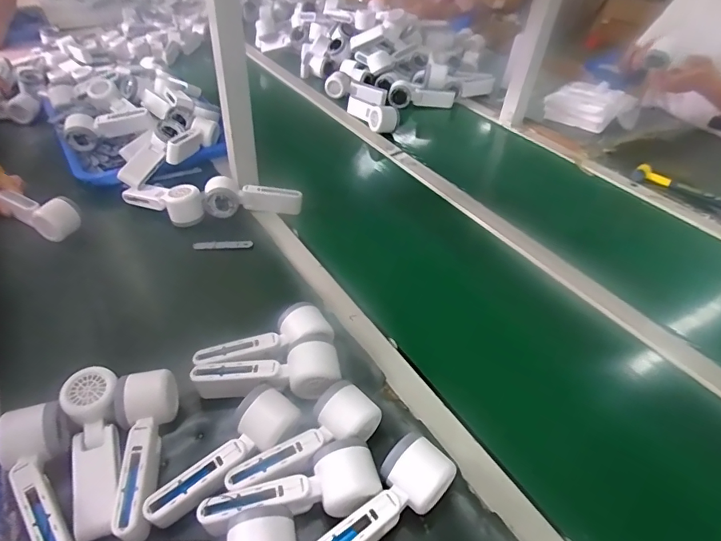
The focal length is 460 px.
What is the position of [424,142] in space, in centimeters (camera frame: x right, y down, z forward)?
(18.0, -36.6, 132.2)

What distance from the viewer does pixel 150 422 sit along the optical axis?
1.551 feet

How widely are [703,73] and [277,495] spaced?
1338 millimetres

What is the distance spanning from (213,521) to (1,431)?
23.4 centimetres

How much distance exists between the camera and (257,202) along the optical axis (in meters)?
0.819

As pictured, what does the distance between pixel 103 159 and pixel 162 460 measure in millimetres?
665

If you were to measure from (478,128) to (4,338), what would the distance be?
3.816ft

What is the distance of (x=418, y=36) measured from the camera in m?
1.355

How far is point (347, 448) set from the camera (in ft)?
1.476

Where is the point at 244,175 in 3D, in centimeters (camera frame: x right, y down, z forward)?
(-21.0, -17.1, 81.9)

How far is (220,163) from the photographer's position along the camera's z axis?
932mm

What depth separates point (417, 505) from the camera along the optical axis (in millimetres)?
431

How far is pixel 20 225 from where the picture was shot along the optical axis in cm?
72.0

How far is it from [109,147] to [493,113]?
91.2 centimetres

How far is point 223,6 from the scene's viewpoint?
2.128 ft

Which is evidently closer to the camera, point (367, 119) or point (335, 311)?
point (335, 311)

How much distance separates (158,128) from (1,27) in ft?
2.879

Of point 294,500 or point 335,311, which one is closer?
point 294,500

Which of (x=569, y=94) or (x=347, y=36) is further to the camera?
(x=347, y=36)

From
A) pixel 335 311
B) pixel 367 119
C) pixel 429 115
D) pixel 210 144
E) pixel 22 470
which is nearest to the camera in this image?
pixel 22 470

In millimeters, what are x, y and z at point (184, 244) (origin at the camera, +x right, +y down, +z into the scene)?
(-315, -47, 808)

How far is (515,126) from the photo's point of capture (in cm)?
114.5

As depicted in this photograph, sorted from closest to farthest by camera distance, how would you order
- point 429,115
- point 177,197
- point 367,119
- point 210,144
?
point 177,197, point 210,144, point 367,119, point 429,115
